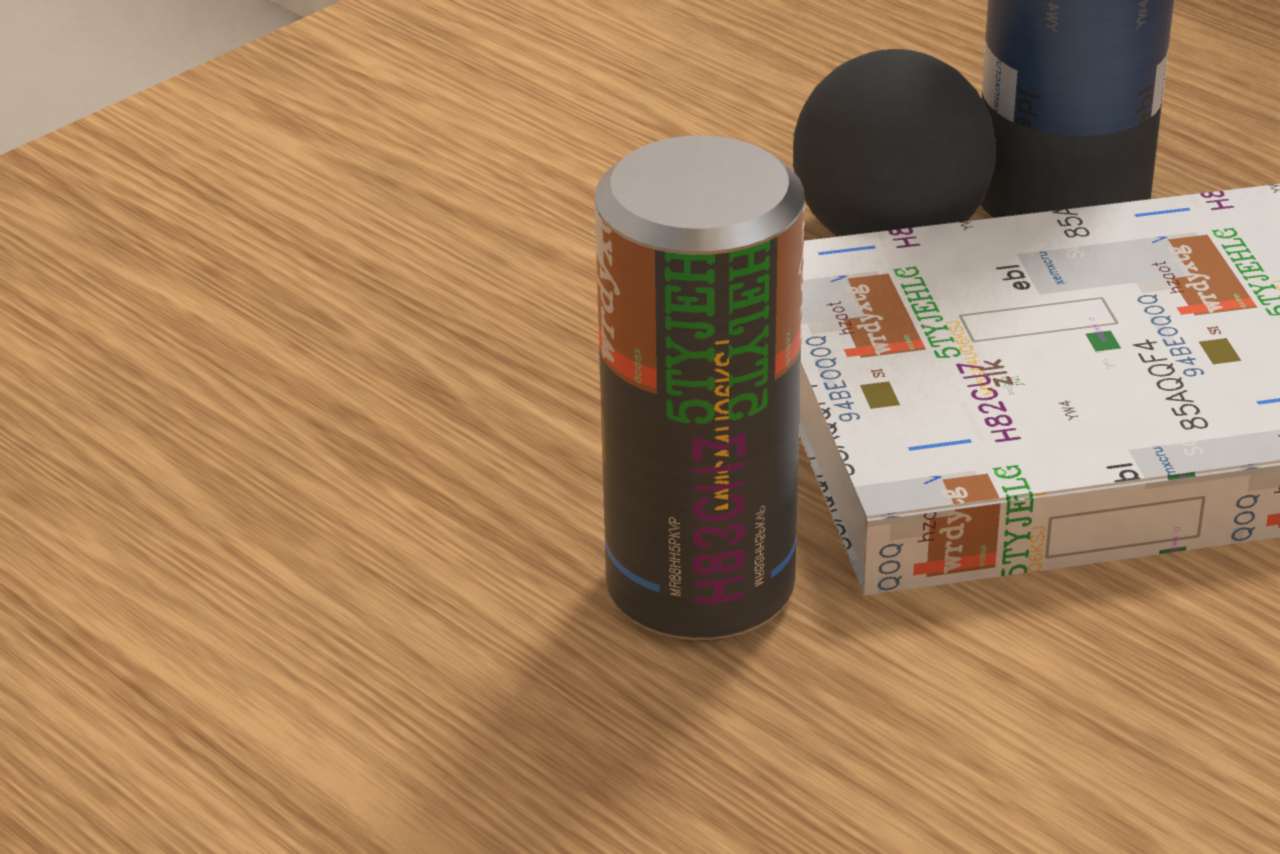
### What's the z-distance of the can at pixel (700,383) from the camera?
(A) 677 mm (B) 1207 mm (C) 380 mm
A

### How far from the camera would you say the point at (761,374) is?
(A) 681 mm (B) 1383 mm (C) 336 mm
A

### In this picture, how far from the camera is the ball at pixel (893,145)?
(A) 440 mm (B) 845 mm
B

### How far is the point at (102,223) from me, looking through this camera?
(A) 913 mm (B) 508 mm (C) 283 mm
A

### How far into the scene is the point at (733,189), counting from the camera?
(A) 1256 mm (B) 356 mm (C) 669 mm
C

